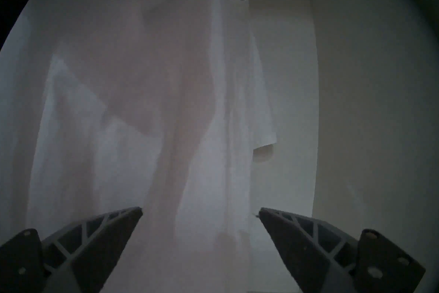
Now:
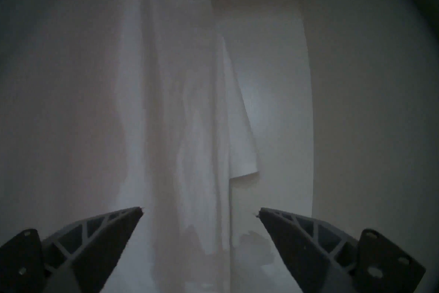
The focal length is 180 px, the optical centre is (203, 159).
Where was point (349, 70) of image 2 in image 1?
[352, 63]
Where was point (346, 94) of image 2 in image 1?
[349, 81]
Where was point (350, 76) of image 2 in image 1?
[353, 67]
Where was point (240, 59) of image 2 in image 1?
[261, 49]
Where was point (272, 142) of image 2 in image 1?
[285, 120]
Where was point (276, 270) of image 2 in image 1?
hidden
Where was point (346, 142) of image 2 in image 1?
[348, 117]
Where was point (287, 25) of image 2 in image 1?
[301, 25]
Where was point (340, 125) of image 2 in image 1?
[343, 105]
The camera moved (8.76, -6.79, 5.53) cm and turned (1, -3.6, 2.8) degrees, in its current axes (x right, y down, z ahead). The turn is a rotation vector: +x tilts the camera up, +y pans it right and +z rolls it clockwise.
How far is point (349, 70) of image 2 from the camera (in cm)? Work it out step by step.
In image 1: (352, 63)
Lens distortion: too large to triangulate
Depth ≈ 22.8 cm
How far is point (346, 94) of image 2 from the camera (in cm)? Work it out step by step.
In image 1: (349, 81)
Lens distortion: too large to triangulate
Depth ≈ 24.6 cm
